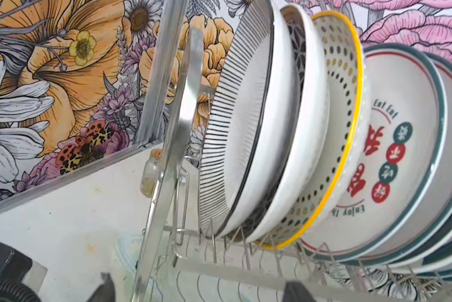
The gap from the gripper tips to the yellow-rimmed dotted plate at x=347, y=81 is around 18 cm.
